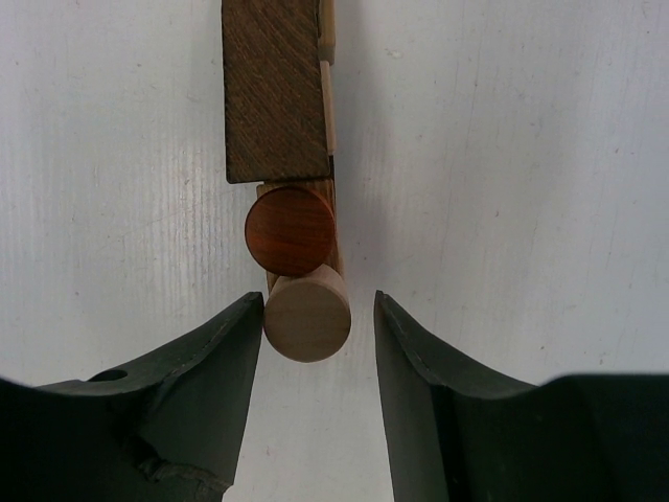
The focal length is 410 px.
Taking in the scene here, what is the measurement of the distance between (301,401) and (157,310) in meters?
0.09

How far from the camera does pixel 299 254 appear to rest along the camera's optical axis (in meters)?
0.13

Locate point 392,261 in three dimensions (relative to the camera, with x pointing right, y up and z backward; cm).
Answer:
(2.9, -0.2, -21.0)

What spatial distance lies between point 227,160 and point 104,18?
130mm

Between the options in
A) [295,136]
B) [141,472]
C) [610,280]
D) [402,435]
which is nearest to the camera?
[141,472]

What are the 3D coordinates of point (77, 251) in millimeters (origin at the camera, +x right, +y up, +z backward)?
(-130, 3, -206)

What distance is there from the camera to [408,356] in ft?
0.29

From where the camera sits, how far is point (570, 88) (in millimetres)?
195

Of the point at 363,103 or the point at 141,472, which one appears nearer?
the point at 141,472

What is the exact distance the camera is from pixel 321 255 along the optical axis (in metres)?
0.13

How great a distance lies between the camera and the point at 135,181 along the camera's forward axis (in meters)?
0.20

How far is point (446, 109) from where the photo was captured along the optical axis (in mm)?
196

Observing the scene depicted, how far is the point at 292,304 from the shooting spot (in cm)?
13.6

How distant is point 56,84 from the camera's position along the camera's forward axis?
191 mm

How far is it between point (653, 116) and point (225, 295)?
23.1 cm

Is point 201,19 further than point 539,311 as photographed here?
No

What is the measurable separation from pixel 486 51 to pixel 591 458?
0.20 m

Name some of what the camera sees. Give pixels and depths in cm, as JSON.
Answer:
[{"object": "tan cylinder", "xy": [306, 314], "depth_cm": 13.7}, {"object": "reddish-brown cylinder", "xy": [290, 230], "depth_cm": 13.1}]
